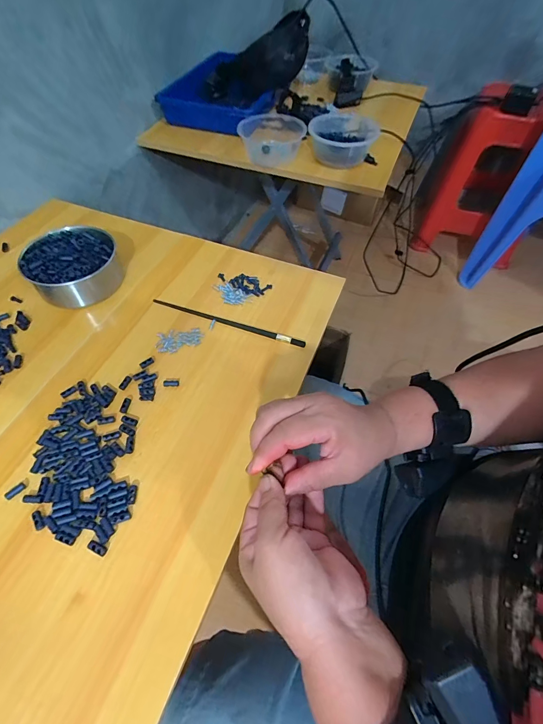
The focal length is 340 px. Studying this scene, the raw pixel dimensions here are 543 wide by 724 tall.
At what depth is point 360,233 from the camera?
1221 millimetres

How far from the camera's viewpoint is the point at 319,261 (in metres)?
1.237

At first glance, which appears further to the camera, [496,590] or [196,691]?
[196,691]

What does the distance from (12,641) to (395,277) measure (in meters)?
1.205

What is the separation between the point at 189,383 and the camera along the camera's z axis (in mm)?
419

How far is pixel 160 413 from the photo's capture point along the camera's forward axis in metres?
0.393

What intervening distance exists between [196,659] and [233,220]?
1230 mm

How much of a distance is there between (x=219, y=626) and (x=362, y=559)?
0.188 m

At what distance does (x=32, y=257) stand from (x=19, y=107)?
267 millimetres

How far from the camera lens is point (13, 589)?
11.41 inches

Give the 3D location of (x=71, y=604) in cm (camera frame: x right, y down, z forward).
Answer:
(-17.3, 20.9, 28.6)

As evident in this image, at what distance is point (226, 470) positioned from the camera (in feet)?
1.171

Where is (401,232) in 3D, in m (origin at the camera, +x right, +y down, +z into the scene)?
(0.436, -0.435, 1.186)

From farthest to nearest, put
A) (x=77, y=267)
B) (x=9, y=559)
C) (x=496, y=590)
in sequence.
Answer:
1. (x=77, y=267)
2. (x=9, y=559)
3. (x=496, y=590)

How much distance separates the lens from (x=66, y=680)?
0.256 meters

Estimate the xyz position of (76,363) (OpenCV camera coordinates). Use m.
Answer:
(-0.249, 0.003, 0.429)

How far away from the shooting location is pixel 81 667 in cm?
26.3

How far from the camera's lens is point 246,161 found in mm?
708

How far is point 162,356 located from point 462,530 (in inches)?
14.26

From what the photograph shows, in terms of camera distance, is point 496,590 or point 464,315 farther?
point 464,315

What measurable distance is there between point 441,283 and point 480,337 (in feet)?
0.740

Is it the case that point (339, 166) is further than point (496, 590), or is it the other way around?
point (339, 166)

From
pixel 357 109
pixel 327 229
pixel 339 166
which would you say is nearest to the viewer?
pixel 339 166
